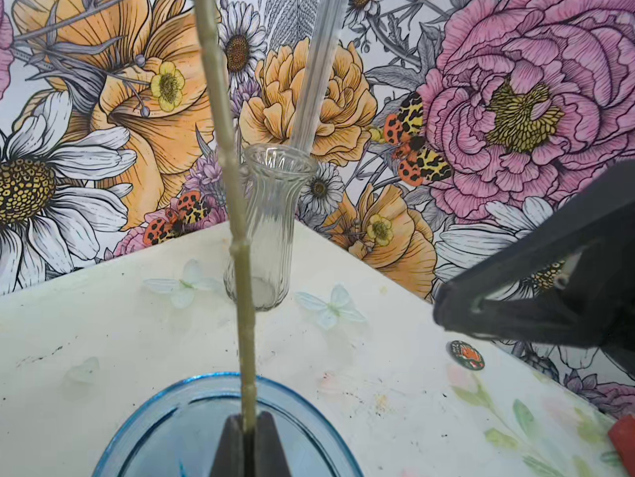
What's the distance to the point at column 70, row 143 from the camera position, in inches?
15 inches
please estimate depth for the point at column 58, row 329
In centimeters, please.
36 centimeters
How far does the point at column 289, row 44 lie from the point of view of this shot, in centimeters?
65 centimeters
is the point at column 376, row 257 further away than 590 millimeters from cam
yes
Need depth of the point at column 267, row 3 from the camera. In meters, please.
0.56 meters
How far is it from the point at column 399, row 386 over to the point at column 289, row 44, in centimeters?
59 centimeters
